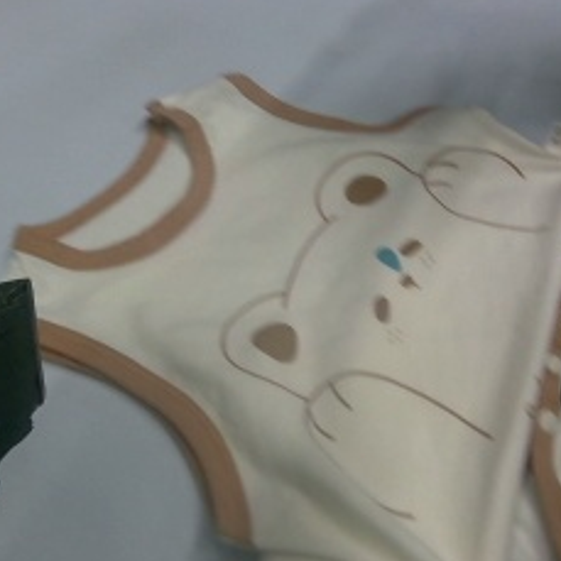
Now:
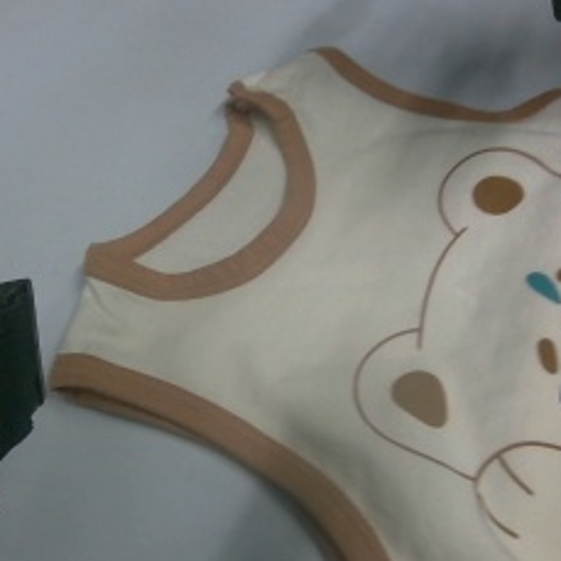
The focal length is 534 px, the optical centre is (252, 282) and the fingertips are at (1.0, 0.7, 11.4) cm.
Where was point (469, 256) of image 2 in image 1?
[334, 237]
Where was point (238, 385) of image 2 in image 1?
[130, 333]
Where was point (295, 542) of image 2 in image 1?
[160, 447]
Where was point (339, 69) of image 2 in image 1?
[243, 91]
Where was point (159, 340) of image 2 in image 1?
[71, 299]
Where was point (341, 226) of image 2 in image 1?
[232, 214]
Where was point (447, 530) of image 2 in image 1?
[278, 434]
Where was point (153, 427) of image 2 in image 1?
[57, 364]
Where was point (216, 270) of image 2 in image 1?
[123, 247]
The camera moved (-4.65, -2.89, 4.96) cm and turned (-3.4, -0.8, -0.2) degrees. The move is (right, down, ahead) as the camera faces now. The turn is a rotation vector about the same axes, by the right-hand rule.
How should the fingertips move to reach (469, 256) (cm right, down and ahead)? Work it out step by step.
In image 1: (334, 237)
Lens distortion: small
Corrected for the turn = (334, 237) rotated by (3.4, 0.8, 0.2) degrees = (342, 205)
Shift in x = 342 − 469 = -127 px
Pixels from centre = 342 − 252 = 90 px
Depth = (focal length × move right − pixels from centre × move ahead) ÷ shift = (534 × (-4.65) − 90 × 4.96) ÷ (-127) = (-2483.1 − 446.4) ÷ (-127) = -2929.5 ÷ (-127) = 23.1 cm
Right of the camera = (x − centre x) × depth ÷ focal length = (469 − 252) × 23.1 ÷ 534 = 9.4 cm
Down from the camera = (y − centre y) × depth ÷ focal length = (256 − 282) × 23.1 ÷ 534 = -1.1 cm
Offset = (right, down, depth) − fingertips = (9.4, -1.1, 23.1) − (1.0, 0.7, 11.4) = (8.4, -1.8, 11.7) cm
Between the fingers? no
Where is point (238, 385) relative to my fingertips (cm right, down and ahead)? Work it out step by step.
In image 1: (130, 333)
Lens distortion: small
Corrected for the turn = (130, 333) rotated by (3.4, 0.8, 0.2) degrees = (138, 301)
Shift in x = 138 − 238 = -100 px
Pixels from centre = 138 − 252 = -114 px
Depth = (focal length × move right − pixels from centre × move ahead) ÷ shift = (534 × (-4.65) − (-114) × 4.96) ÷ (-100) = (-2483.1 − (-565.44)) ÷ (-100) = -1917.66 ÷ (-100) = 19.2 cm
Right of the camera = (x − centre x) × depth ÷ focal length = (238 − 252) × 19.2 ÷ 534 = -0.5 cm
Down from the camera = (y − centre y) × depth ÷ focal length = (385 − 282) × 19.2 ÷ 534 = 3.7 cm
Offset = (right, down, depth) − fingertips = (-0.5, 3.7, 19.2) − (1.0, 0.7, 11.4) = (-1.5, 3.0, 7.8) cm
Between the fingers? no
